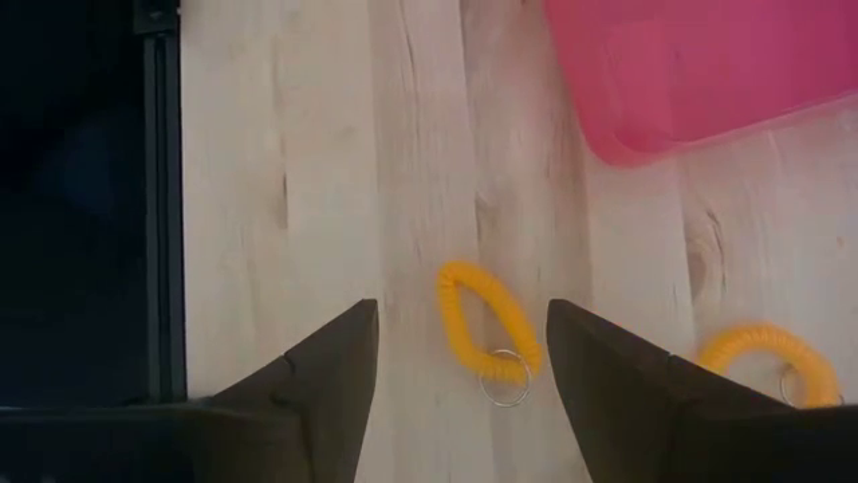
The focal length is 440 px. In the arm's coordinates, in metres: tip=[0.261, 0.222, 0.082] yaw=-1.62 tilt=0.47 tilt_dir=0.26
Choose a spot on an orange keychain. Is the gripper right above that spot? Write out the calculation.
Orange keychain: at (485, 322)
Going straight down, the gripper lands at: (477, 302)
Offset right in the picture ~ 0.003 m
Offset up in the picture ~ -0.009 m
Picture right, in the arm's axes = (cos(yaw), sin(yaw)) = (cos(-1.62), sin(-1.62)) = (-0.049, -0.999)
Picture up, in the arm's axes = (-sin(yaw), cos(yaw)) = (0.999, -0.049)
Move = offset right * picture right + offset up * picture up = 0.003 * (-0.049, -0.999) + (-0.009) * (0.999, -0.049) = (-0.009, -0.003) m
New position = tip + move = (0.261, 0.222) + (-0.009, -0.003) = (0.252, 0.219) m
Length of the move = sqrt((-0.009)**2 + (-0.003)**2) = 0.009 m
Lined up (within 0.02 m)? 0.009 < 0.02, so yes
